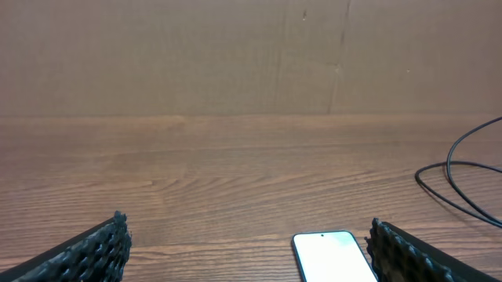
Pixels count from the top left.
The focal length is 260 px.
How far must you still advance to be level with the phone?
116 millimeters

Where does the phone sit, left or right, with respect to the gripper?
right

